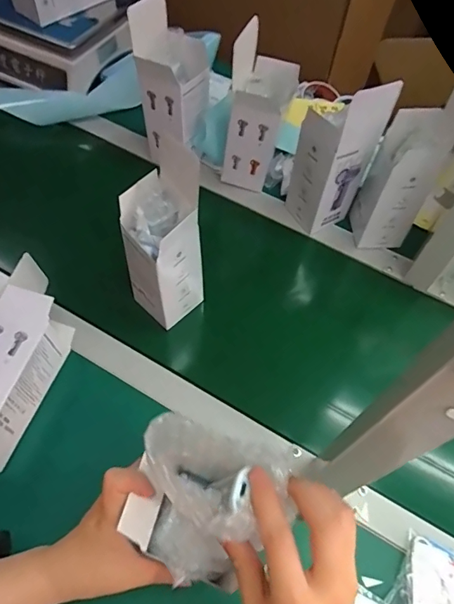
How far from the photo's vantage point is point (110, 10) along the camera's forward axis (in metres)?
0.838

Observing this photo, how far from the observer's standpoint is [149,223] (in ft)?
1.655

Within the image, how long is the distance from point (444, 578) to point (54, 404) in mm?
487

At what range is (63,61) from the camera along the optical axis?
0.787 meters

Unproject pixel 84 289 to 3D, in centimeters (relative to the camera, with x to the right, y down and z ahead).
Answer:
(-31.0, -2.7, 98.1)

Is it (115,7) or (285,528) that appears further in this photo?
(115,7)

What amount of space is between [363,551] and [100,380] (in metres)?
0.375

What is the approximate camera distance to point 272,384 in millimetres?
779

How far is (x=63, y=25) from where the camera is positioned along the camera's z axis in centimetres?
77.6

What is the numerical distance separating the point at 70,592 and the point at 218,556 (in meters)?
0.114

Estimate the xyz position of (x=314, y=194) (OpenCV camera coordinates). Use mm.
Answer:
(126, -157, 656)

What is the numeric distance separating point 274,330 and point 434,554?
405mm

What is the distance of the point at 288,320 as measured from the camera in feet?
2.589

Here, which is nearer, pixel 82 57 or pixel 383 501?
pixel 383 501

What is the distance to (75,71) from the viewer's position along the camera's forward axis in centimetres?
78.3

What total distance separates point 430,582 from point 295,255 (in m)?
0.493

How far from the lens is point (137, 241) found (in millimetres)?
499

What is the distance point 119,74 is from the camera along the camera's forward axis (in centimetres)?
87.0

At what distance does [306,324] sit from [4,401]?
1.587ft

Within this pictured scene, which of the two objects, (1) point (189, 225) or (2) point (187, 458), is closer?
(2) point (187, 458)

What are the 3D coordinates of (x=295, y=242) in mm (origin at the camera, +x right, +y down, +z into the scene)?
(118, -102, 776)

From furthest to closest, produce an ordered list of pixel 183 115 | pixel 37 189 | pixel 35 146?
pixel 37 189 > pixel 35 146 > pixel 183 115

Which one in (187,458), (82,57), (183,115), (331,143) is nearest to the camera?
(187,458)
